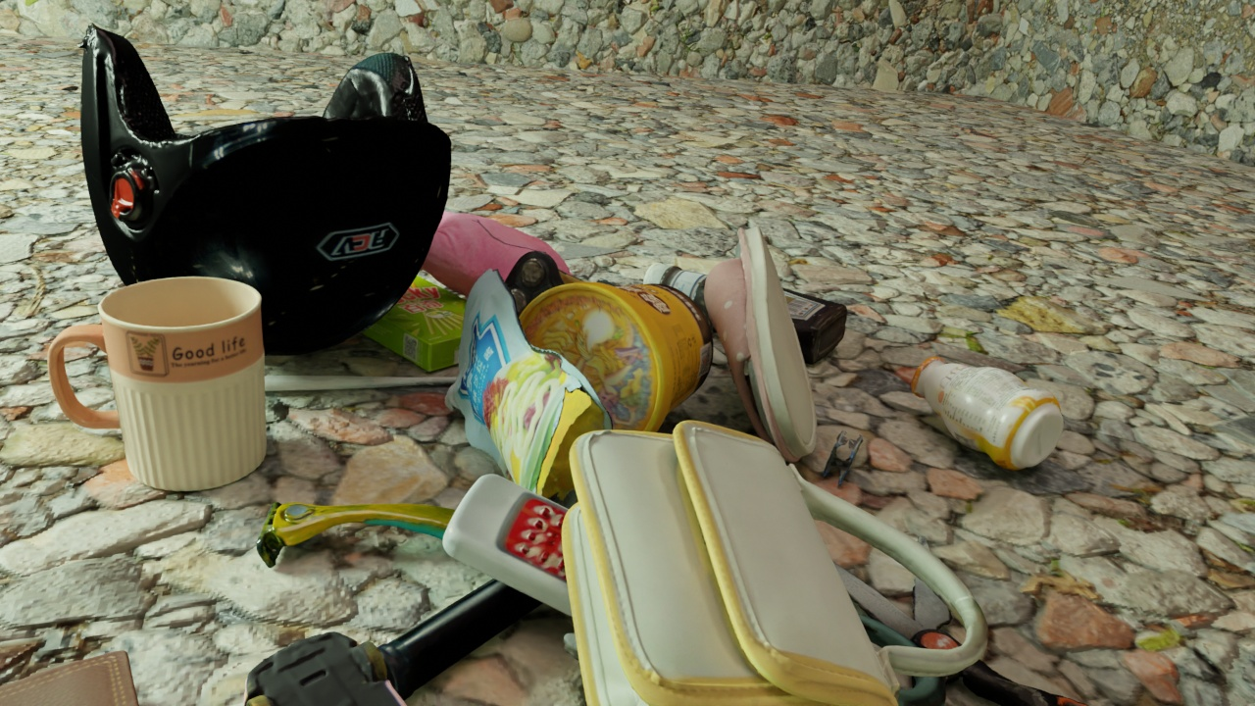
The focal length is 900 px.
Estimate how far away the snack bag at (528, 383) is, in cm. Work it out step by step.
Edge pixels: (481, 276), (610, 428)
Actual size ≈ 12.4 cm
Size in pixels = √((610 − 481)² + (428 − 276)²) = 199 px
Depth = focal length × actual size / size in pixels = 900 × 12.4 / 199 = 56.1 cm
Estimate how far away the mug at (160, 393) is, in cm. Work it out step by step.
Edge pixels: (50, 383), (265, 383)
Actual size ≈ 12.7 cm
Size in pixels = 265 − 50 = 215 px
Depth = focal length × actual size / size in pixels = 900 × 12.7 / 215 = 53.2 cm
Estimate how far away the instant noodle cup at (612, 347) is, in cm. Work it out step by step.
Edge pixels: (534, 298), (661, 426)
Actual size ≈ 12.6 cm
Size in pixels = √((661 − 534)² + (426 − 298)²) = 180 px
Depth = focal length × actual size / size in pixels = 900 × 12.6 / 180 = 63.0 cm
